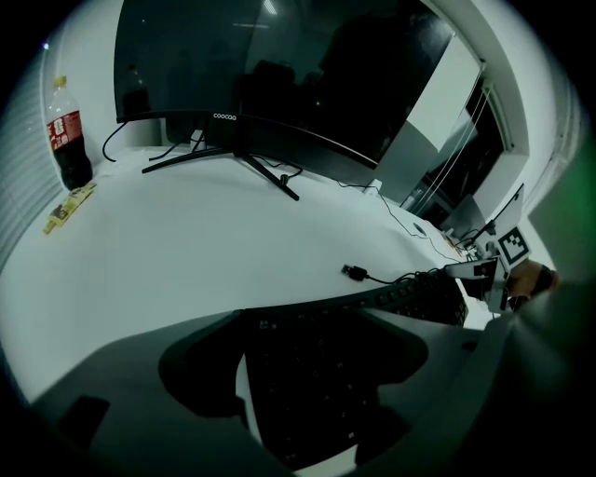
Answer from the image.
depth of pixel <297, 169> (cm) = 37
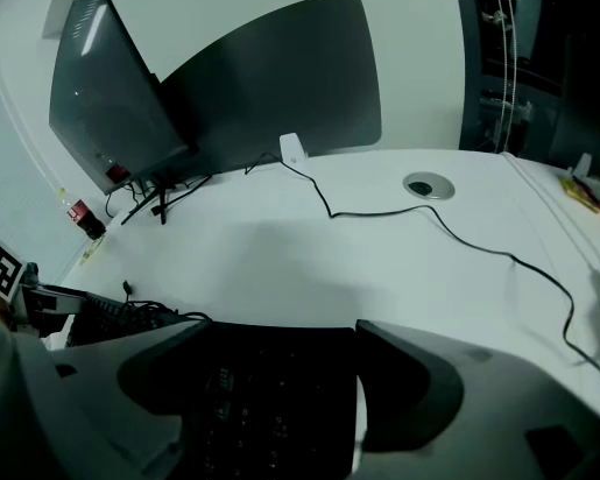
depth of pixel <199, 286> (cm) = 18
